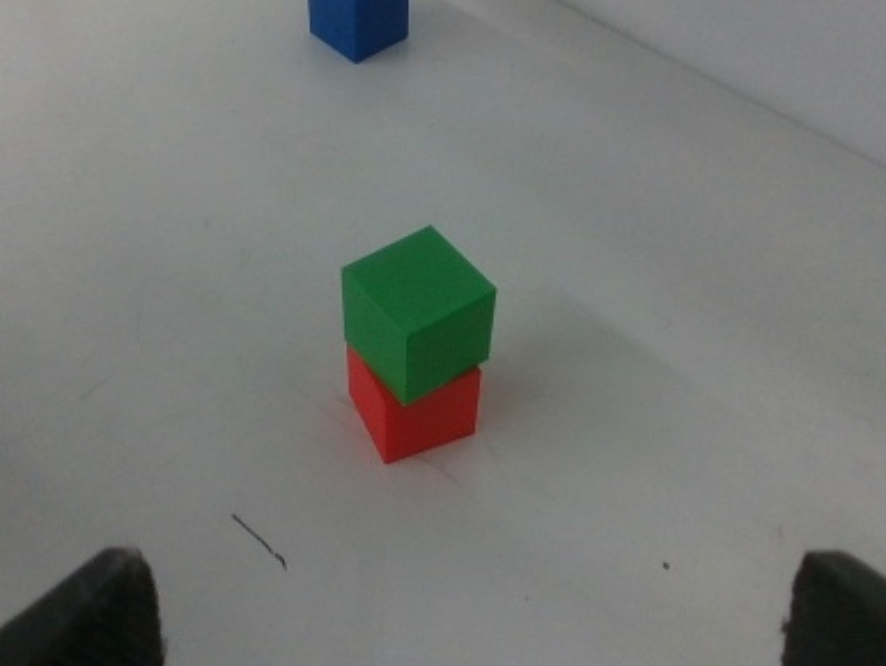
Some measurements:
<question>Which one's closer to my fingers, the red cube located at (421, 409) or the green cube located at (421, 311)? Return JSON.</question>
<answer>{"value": "green cube"}</answer>
